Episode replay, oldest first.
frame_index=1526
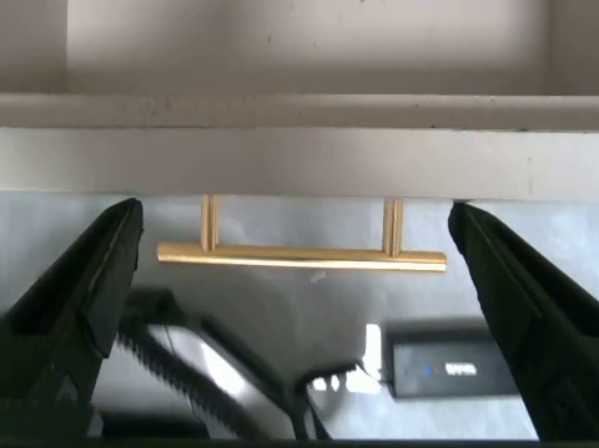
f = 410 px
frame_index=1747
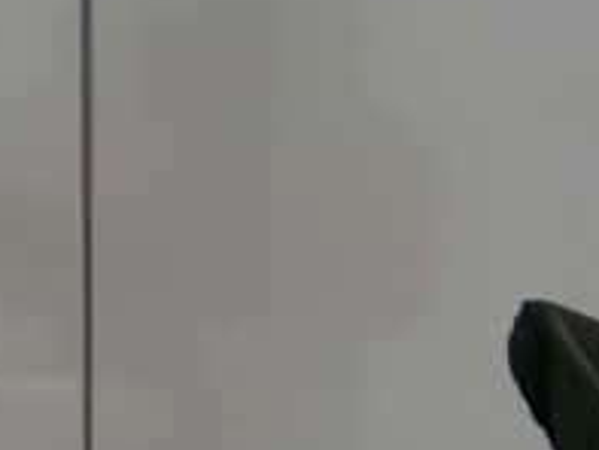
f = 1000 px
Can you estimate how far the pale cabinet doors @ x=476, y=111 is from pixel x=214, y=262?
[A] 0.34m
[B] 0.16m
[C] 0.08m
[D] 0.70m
C
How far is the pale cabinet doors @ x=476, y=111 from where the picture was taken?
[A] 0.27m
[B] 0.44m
A
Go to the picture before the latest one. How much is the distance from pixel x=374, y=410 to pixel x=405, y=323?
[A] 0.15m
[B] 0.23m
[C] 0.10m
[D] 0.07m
A
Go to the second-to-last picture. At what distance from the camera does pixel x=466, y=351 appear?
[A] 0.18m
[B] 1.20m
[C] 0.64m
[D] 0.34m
C
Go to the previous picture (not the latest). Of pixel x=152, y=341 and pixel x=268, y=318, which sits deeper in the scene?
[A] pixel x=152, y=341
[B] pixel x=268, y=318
B
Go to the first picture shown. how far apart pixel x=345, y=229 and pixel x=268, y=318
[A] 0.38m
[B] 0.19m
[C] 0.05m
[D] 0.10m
B
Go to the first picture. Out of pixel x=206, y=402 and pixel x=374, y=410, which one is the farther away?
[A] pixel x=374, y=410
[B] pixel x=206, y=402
A
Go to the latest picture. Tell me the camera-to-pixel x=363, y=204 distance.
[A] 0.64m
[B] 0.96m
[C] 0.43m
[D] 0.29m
D
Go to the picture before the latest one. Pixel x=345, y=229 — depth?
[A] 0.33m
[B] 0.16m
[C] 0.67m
C
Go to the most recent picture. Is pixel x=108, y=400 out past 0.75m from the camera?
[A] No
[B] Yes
A
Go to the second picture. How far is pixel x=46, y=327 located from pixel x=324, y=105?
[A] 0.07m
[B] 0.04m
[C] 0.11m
C
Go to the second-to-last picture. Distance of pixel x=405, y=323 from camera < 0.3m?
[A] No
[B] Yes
A
